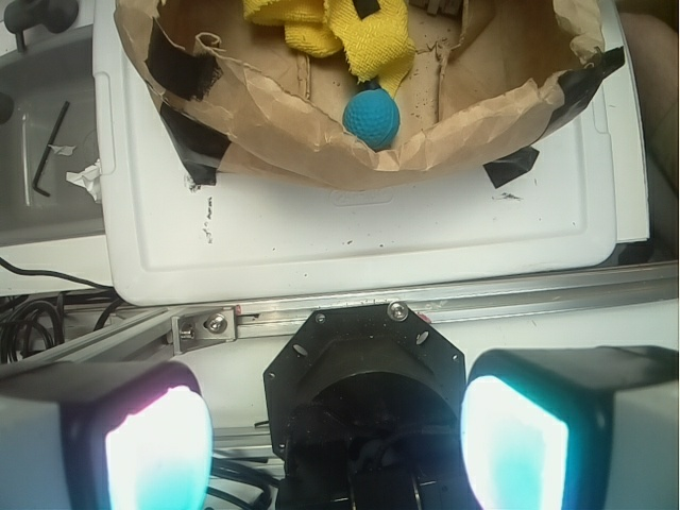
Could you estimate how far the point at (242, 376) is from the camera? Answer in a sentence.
The distance between the lens and the point at (242, 376) is 0.315 m.
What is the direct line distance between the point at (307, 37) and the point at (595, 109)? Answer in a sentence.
The segment joining the point at (307, 37) and the point at (595, 109) has a length of 0.256 m.
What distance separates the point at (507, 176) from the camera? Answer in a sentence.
From the lens, the point at (507, 176) is about 0.290 m away.
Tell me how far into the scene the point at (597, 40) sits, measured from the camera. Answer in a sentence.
From the viewpoint of this photo, the point at (597, 40) is 0.164 m away.
